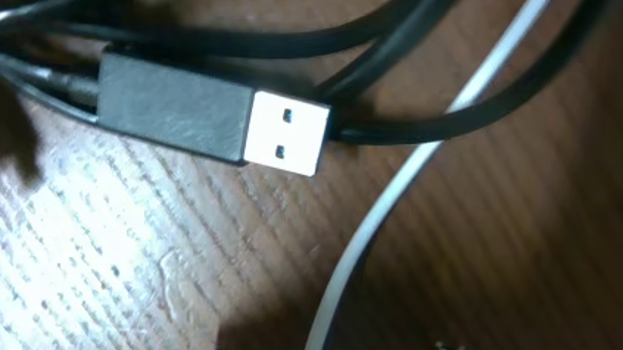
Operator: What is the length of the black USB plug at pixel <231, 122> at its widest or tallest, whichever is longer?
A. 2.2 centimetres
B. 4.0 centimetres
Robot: B
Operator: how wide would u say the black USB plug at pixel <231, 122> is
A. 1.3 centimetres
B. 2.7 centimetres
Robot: A
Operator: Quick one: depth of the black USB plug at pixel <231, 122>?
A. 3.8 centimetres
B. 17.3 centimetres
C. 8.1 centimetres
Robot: C
